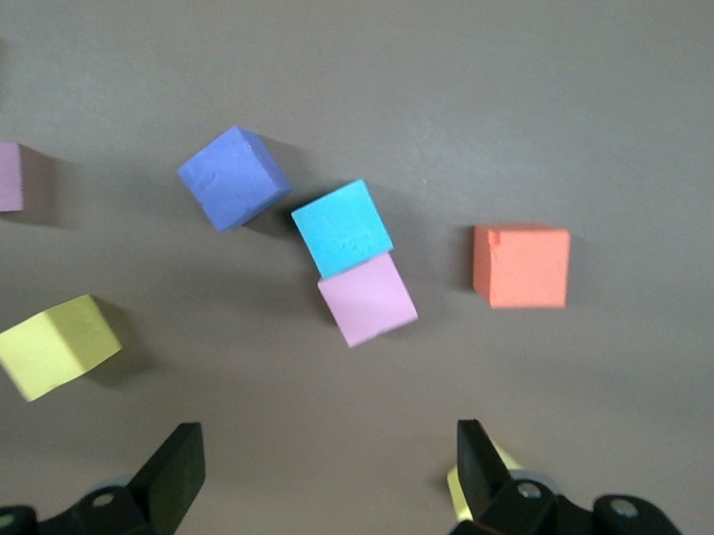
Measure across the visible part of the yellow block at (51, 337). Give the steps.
True size ≈ 6.2 cm
Opposite edges: (39, 313), (73, 378)
Size in the image = √((73 - 39)² + (378 - 313)²) = 73 px
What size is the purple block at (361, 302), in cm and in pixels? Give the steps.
True size ≈ 6.2 cm
Opposite edges: (333, 315), (403, 284)
Size in the image = √((403 - 333)² + (315 - 284)²) = 77 px
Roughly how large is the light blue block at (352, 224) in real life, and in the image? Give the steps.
True size ≈ 6.1 cm
Opposite edges: (307, 245), (378, 213)
Size in the image = √((378 - 307)² + (245 - 213)²) = 78 px
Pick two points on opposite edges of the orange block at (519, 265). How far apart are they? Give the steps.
True size ≈ 7.3 cm
Opposite edges: (474, 265), (567, 265)
Size in the image = 567 - 474 = 93 px
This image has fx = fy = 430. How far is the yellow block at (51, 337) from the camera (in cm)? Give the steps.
Depth = focal length · true size / size in the image = 430 · 6.2 / 73 = 36.5 cm
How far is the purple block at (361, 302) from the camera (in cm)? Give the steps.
Depth = focal length · true size / size in the image = 430 · 6.2 / 77 = 34.6 cm
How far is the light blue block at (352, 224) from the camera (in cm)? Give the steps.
Depth = focal length · true size / size in the image = 430 · 6.1 / 78 = 33.6 cm
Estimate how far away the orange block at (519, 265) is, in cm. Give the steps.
Depth = focal length · true size / size in the image = 430 · 7.3 / 93 = 33.8 cm
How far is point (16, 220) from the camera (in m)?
0.400
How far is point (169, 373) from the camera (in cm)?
42.3
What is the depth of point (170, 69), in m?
0.372
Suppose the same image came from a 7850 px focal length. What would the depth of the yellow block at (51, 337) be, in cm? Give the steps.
Depth = focal length · true size / size in the image = 7850 · 6.2 / 73 = 666.7 cm
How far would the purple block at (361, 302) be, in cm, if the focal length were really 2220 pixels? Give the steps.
Depth = focal length · true size / size in the image = 2220 · 6.2 / 77 = 178.8 cm
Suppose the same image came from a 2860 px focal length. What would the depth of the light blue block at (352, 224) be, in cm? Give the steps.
Depth = focal length · true size / size in the image = 2860 · 6.1 / 78 = 223.7 cm
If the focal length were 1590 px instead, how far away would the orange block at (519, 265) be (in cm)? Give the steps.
Depth = focal length · true size / size in the image = 1590 · 7.3 / 93 = 124.8 cm
